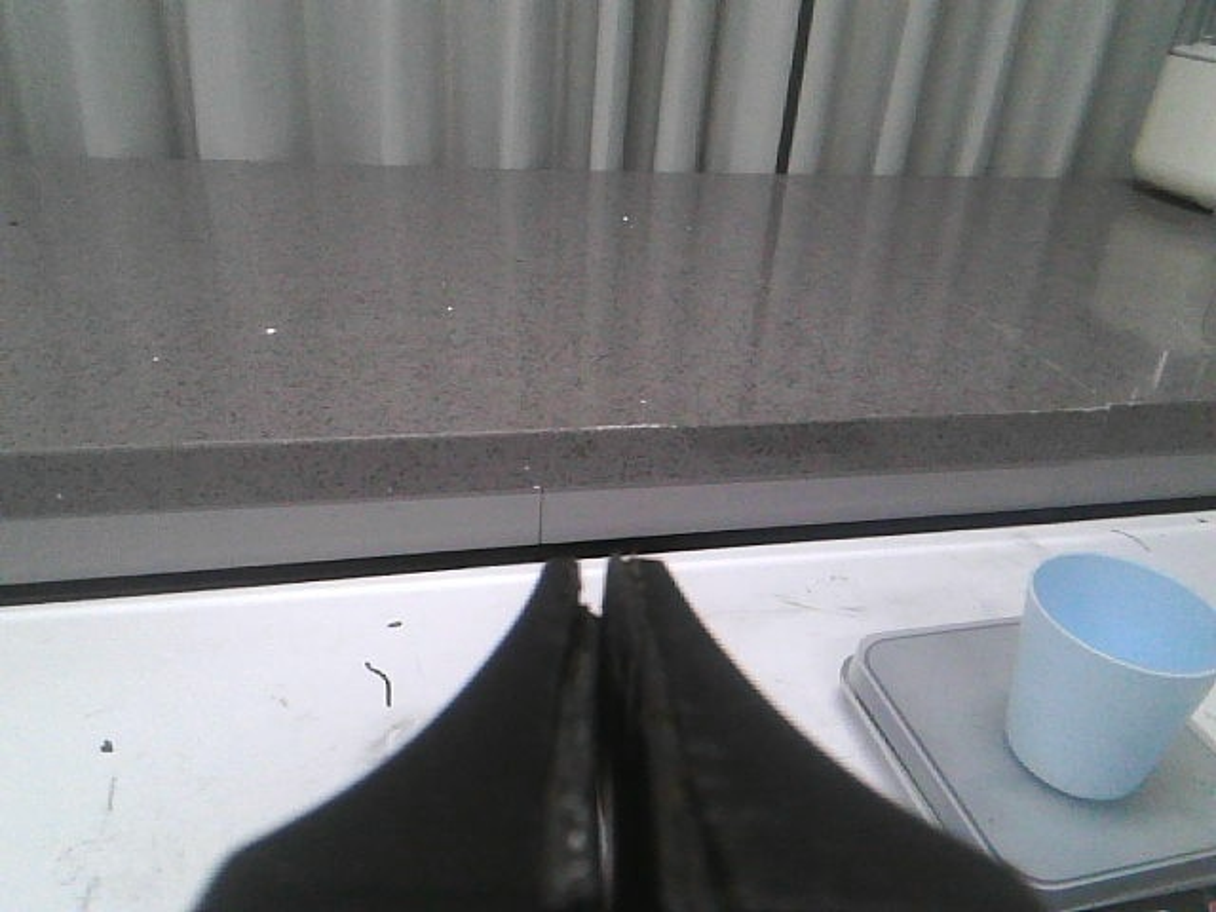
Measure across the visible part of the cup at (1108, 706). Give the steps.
True size ≈ 10.1 cm
Opposite edges: (1094, 799), (1132, 563)
Size in the image = √((1132 - 1094)² + (799 - 563)²) = 239 px
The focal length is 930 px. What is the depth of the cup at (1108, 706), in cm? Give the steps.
Distance from the camera = focal length · true size / size in the image = 930 · 10.1 / 239 = 39.3 cm
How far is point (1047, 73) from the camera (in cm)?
122.5
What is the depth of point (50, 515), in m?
0.506
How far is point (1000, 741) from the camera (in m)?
0.425
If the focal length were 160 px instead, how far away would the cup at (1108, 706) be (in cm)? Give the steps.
Distance from the camera = focal length · true size / size in the image = 160 · 10.1 / 239 = 6.8 cm
